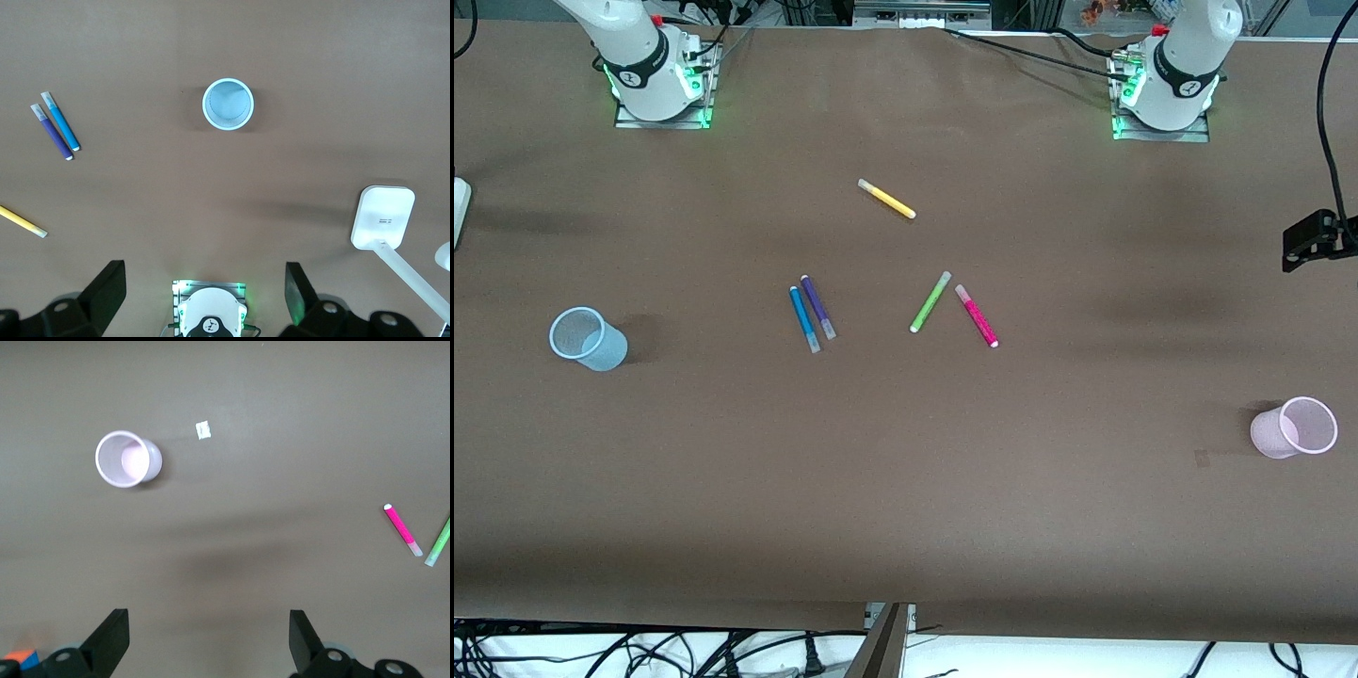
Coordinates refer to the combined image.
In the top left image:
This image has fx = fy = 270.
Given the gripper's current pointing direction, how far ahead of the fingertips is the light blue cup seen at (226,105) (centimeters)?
Roughly 42.3 cm.
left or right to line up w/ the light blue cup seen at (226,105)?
It's right for the light blue cup seen at (226,105).
